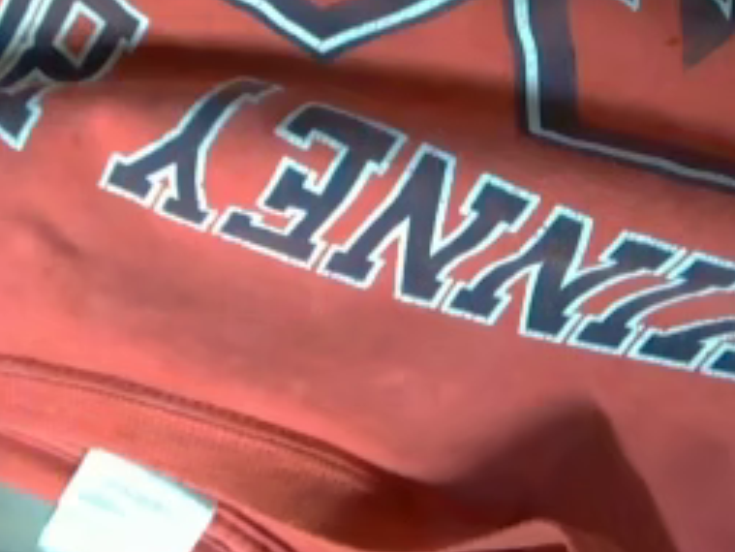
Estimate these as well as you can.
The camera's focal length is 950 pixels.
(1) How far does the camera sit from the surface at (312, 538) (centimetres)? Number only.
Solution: 22.4
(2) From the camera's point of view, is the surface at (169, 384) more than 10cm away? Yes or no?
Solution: yes
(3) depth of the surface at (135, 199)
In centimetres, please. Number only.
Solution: 19.4
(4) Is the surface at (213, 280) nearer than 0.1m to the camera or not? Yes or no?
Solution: no
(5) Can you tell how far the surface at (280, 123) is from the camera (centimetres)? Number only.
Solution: 18.6
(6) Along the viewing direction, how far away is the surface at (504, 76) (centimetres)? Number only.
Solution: 18.9
